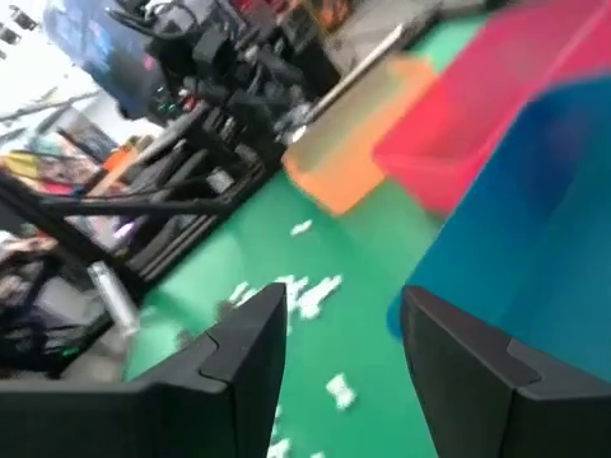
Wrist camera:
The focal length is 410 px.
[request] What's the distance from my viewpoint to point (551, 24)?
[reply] Somewhere near 34.1 cm.
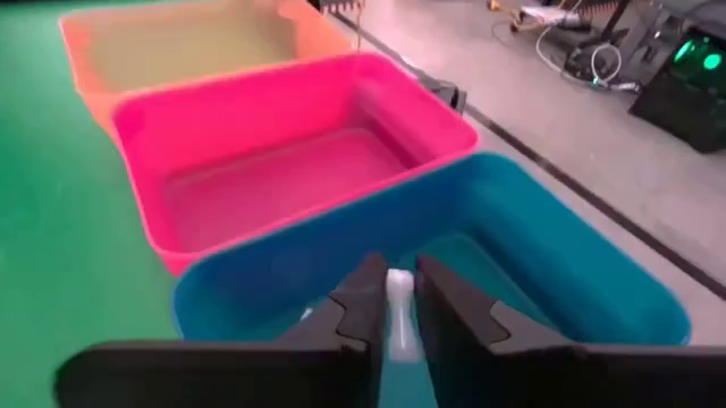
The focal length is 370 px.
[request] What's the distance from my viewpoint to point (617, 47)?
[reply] Somewhere near 240.0 cm.
